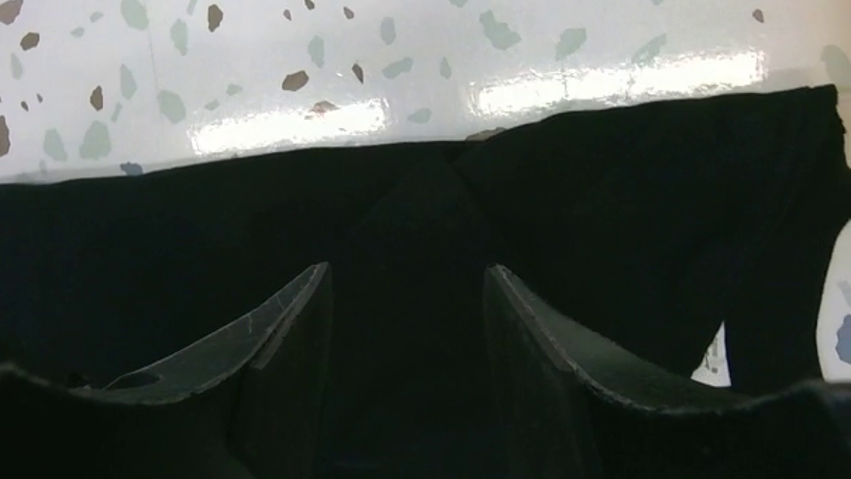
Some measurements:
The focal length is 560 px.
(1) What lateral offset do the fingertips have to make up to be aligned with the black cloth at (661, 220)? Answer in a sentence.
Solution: The horizontal offset in the image from the tool tip to the black cloth at (661, 220) is 3.7in to the right.
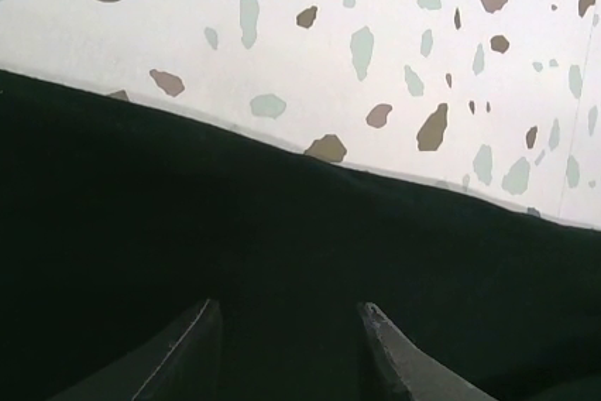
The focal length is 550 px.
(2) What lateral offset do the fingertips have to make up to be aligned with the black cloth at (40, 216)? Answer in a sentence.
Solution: The horizontal offset in the image from the tool tip to the black cloth at (40, 216) is 2.7in to the left.
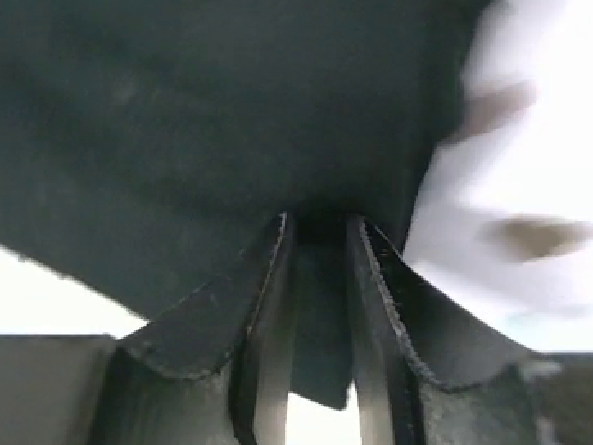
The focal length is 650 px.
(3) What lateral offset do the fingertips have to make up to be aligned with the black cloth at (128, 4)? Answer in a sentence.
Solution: The horizontal offset in the image from the tool tip to the black cloth at (128, 4) is 1.9in to the left.
